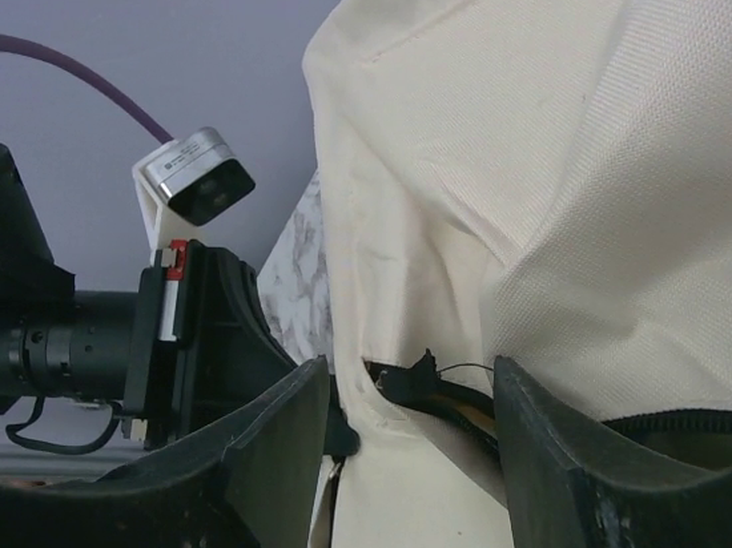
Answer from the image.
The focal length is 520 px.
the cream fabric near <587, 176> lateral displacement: 5 cm to the right.
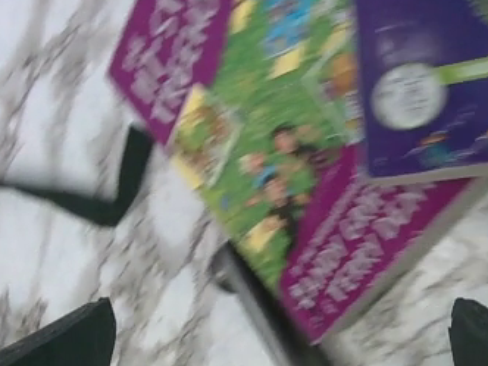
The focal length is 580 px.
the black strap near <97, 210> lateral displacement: 13 cm to the left.
